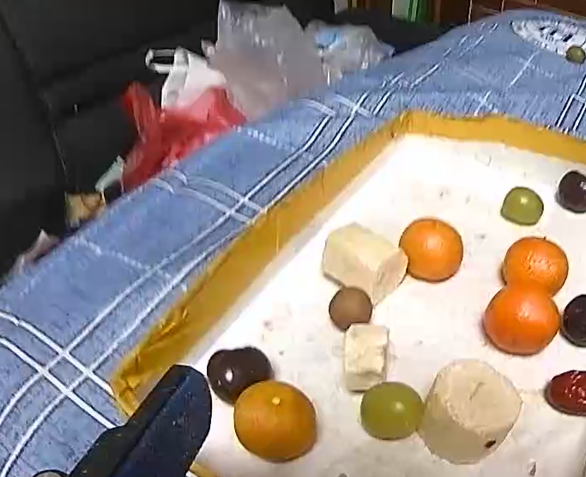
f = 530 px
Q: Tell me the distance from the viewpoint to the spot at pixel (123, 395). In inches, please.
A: That's 7.6 in.
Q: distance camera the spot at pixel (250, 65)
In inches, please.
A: That's 30.3 in.
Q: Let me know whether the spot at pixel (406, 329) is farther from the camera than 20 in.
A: no
